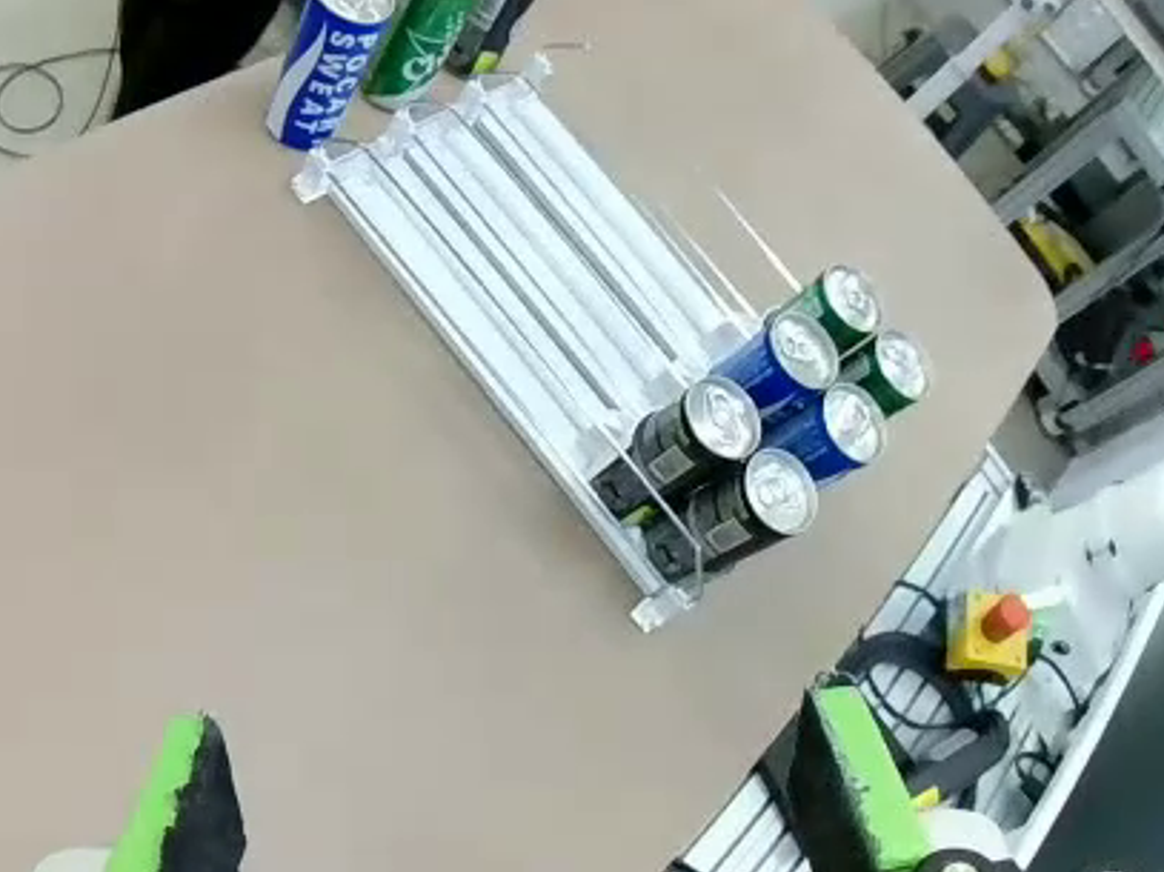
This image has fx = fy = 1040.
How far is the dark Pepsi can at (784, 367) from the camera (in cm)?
61.7
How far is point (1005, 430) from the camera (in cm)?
230.7
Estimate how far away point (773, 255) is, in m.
0.830
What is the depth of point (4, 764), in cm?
48.1
